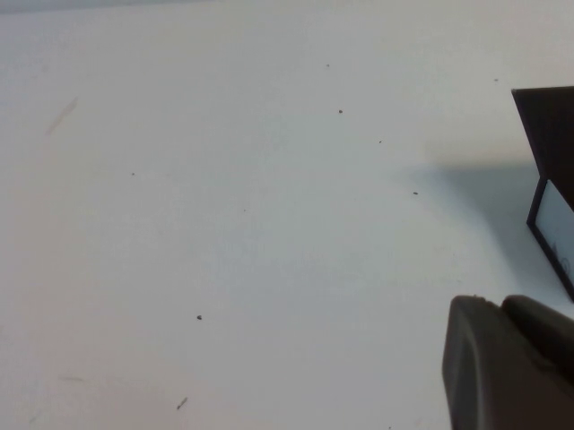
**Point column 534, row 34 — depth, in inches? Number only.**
20.9

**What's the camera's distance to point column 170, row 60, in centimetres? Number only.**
55.0

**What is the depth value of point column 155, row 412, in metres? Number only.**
0.252

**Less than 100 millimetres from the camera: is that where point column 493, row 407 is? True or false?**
true

